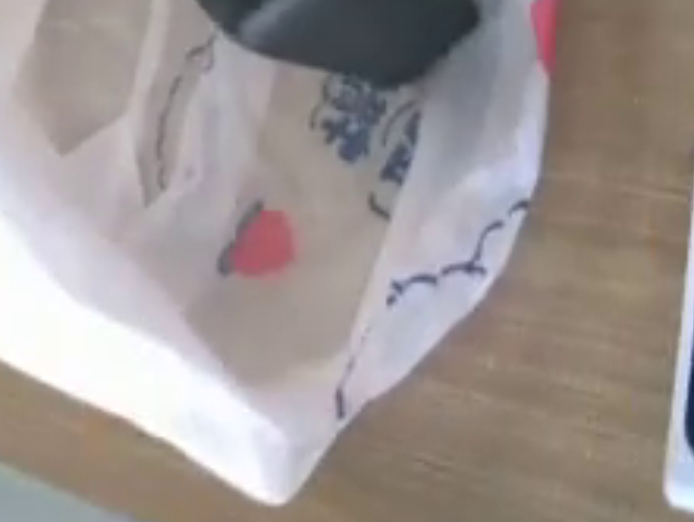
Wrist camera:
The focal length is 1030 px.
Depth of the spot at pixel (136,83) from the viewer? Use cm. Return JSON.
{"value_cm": 36.7}

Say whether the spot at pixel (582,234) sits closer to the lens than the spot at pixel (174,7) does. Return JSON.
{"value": true}

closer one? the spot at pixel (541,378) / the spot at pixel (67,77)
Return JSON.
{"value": "spot at pixel (541,378)"}

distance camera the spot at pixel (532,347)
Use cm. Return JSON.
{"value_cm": 28.6}

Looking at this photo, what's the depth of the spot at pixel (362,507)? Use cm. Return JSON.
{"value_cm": 31.1}

